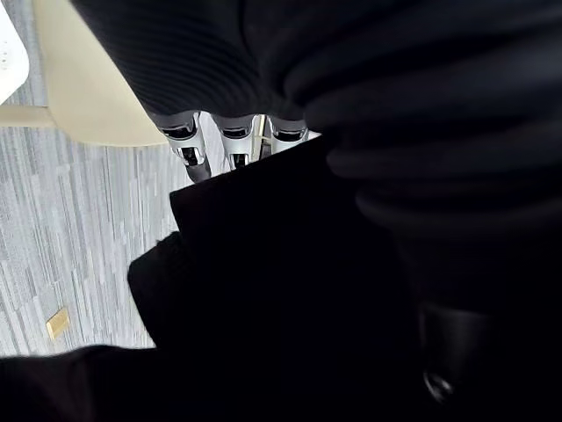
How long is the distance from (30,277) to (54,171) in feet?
1.246

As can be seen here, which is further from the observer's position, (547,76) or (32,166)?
(32,166)

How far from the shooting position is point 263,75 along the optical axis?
75mm

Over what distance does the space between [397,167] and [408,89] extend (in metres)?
0.015

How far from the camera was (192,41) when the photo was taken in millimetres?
71

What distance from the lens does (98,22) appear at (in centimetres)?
6.7

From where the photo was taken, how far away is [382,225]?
0.061 m

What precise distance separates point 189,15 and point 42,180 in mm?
1186

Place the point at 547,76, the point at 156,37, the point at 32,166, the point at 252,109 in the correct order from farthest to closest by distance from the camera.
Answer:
the point at 32,166, the point at 252,109, the point at 156,37, the point at 547,76

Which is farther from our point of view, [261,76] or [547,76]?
[261,76]

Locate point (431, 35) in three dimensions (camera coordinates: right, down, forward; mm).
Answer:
(25, -31, 45)

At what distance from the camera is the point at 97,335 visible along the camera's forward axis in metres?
1.375

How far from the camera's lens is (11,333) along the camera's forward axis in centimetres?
88.8

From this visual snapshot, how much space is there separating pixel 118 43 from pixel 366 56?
6.7 cm

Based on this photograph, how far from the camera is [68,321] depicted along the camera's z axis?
1.147m

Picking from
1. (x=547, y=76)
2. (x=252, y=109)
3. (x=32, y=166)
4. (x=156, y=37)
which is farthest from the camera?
(x=32, y=166)

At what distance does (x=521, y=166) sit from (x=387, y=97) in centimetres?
2.7

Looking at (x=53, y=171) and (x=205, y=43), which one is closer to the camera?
(x=205, y=43)

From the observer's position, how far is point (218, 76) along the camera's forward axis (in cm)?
8.3

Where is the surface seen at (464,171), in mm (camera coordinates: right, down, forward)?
(33, -9, 50)

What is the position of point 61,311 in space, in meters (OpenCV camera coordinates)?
(-0.940, 0.379, 1.098)

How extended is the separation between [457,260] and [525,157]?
22 mm

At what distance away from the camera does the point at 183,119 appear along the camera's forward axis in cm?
11.4
